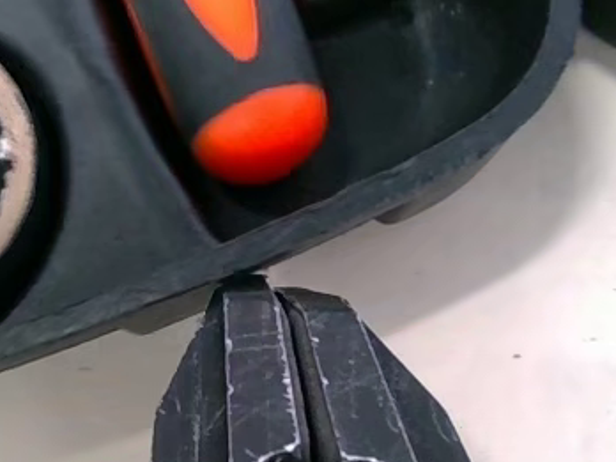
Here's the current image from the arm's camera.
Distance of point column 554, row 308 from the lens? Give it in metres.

0.124 m

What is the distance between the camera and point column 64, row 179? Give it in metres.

0.107 m

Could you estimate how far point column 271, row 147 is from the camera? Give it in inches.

4.3 in

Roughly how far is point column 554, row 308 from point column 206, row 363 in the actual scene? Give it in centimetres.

7.2 cm

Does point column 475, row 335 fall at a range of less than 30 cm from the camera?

yes

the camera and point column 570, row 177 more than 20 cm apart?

no

